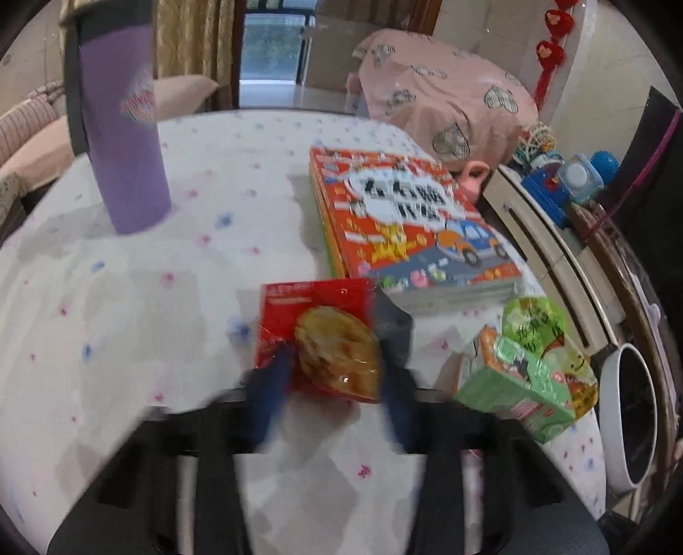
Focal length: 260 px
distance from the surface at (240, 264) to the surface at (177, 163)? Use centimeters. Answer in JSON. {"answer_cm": 18.0}
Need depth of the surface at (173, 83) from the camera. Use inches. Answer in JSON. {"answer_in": 40.2}
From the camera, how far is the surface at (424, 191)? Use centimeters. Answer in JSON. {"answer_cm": 22.8}
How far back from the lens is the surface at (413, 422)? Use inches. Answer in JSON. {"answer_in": 2.7}
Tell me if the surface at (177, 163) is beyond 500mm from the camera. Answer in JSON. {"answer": false}
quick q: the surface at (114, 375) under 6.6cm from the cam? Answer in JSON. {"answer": false}
